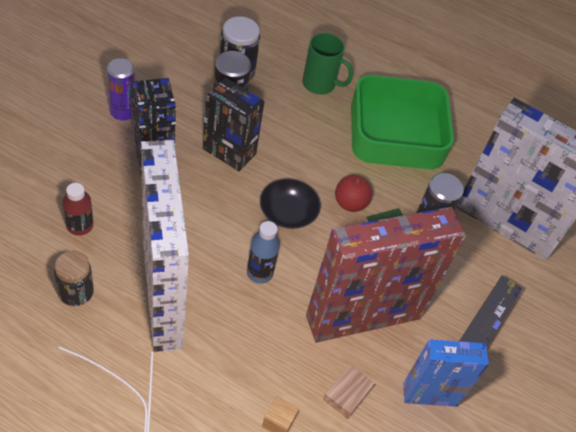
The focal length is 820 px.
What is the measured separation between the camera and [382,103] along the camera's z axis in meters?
1.83

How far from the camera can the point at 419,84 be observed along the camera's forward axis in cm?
180.2

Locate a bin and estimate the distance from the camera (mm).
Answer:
(401, 122), 1804 mm

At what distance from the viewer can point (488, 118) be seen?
6.069 feet

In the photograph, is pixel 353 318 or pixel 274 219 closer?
pixel 353 318

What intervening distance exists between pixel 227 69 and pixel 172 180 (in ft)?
1.61

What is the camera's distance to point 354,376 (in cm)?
141.2

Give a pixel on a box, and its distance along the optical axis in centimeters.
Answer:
(534, 178), 151.5 centimeters

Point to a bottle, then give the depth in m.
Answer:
[263, 254], 1.444 m

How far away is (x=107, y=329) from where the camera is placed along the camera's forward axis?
143.3 cm

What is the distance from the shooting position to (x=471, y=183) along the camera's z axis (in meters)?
1.62

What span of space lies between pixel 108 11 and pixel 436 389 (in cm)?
113.0

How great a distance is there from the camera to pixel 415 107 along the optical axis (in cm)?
183.6

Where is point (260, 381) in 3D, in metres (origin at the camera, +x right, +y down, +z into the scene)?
(-0.047, 0.284, 1.414)

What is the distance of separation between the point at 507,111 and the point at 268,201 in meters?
0.48

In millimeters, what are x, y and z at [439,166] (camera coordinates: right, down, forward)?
(321, -105, 1743)

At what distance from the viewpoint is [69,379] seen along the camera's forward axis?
4.503 feet

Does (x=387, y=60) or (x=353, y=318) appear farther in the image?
(x=387, y=60)

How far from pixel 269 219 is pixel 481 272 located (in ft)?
1.40

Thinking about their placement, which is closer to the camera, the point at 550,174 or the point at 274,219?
the point at 550,174
